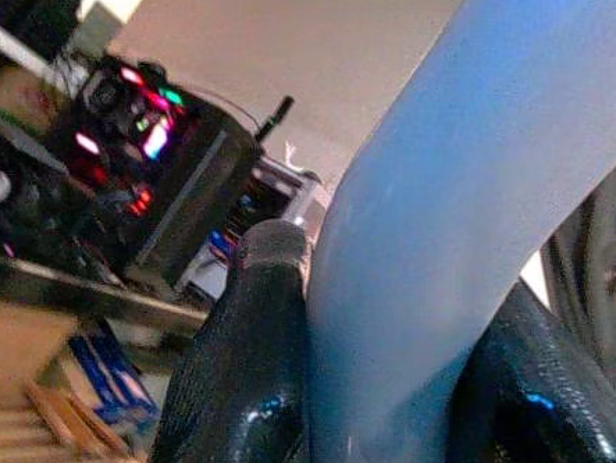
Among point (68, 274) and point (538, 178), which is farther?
point (68, 274)

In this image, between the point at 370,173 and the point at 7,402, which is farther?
the point at 7,402

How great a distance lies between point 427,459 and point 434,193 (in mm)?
35

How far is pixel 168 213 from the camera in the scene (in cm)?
109.8

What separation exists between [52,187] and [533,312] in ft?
3.542

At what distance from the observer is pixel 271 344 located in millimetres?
61

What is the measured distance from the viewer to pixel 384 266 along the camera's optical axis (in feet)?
0.201

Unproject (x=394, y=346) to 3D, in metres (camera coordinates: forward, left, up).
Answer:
(0.064, -0.010, -0.013)

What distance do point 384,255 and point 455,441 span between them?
26 mm

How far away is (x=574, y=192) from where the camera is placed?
6.3 cm

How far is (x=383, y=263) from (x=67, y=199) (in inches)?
43.50

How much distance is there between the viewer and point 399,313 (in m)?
0.062

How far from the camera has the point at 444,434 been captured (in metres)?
0.071

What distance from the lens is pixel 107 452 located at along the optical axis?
0.943 m

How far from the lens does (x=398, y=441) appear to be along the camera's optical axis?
0.230 feet

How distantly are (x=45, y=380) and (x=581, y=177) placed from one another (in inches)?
46.23

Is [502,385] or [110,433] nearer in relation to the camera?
[502,385]

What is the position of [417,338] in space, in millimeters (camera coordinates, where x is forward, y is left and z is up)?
(63, -12, -12)

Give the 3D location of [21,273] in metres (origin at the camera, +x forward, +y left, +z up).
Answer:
(0.892, 0.446, -0.064)

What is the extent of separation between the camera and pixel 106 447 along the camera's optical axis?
0.950 metres

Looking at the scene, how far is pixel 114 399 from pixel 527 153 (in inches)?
46.83
